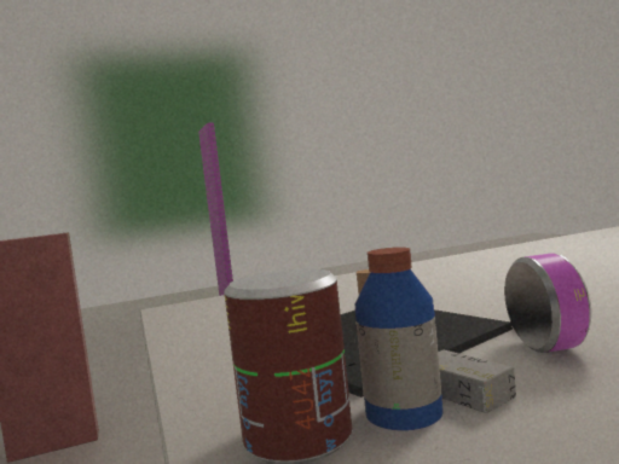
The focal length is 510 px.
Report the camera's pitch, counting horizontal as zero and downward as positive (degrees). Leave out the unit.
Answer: 5
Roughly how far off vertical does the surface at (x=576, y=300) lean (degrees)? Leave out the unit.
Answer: 14
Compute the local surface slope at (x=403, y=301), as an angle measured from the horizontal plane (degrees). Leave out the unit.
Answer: 58
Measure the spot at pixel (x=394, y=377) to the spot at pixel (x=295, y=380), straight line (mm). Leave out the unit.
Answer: 73
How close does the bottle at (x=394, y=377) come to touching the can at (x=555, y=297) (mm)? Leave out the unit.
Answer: 119
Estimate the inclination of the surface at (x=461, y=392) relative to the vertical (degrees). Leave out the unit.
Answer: 0
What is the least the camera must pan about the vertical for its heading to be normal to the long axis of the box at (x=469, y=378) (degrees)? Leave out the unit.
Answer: 54
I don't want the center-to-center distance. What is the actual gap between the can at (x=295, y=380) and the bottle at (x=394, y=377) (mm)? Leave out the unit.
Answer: 14
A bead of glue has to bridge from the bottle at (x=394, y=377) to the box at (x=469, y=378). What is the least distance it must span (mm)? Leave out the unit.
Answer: 7
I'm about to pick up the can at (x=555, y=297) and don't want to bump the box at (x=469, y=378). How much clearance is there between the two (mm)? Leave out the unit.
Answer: 74
